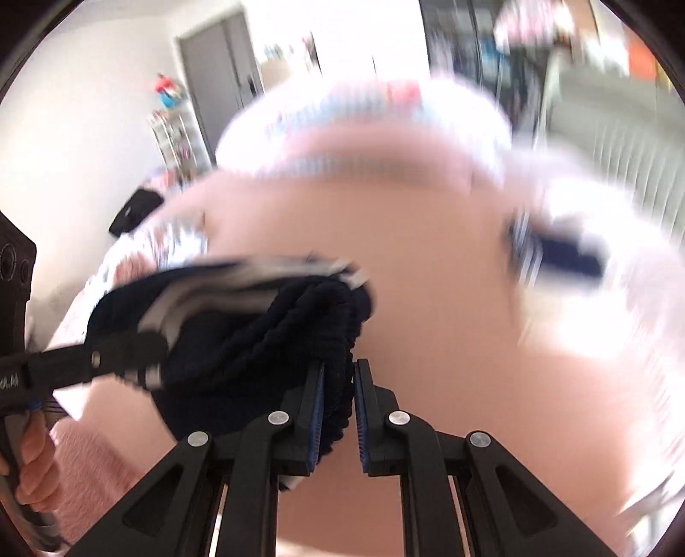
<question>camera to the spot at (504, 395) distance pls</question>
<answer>The spot at (504, 395) appears at a camera distance of 9.0 inches.</answer>
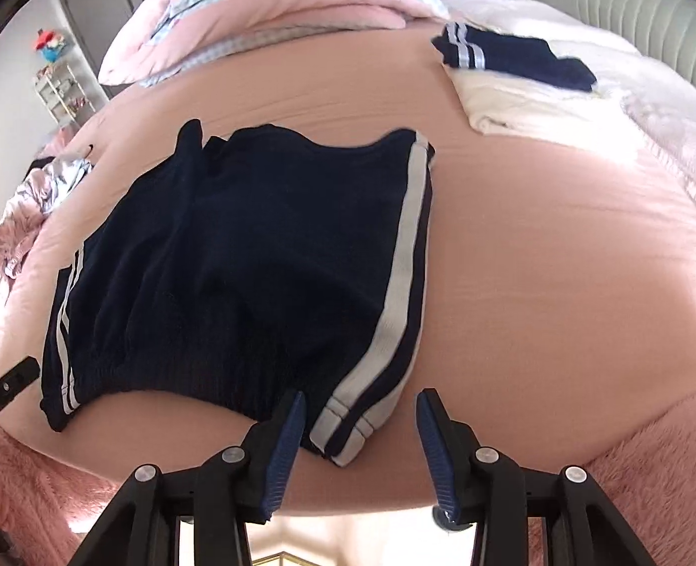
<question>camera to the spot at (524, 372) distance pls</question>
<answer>The spot at (524, 372) appears at a camera distance of 4.7 inches.</answer>
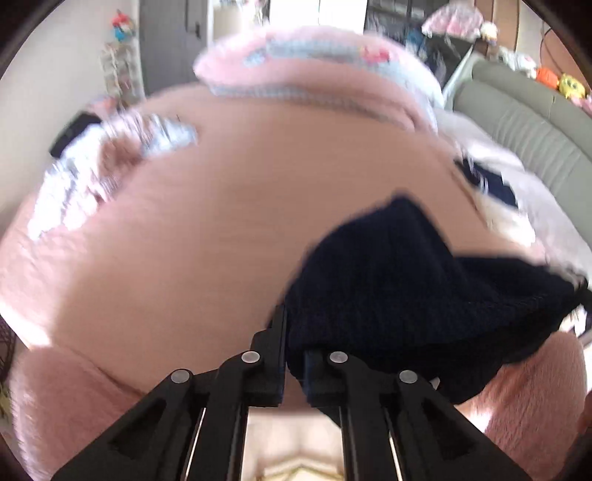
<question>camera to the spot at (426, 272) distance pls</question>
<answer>The spot at (426, 272) appears at a camera distance of 5.9 inches.</answer>
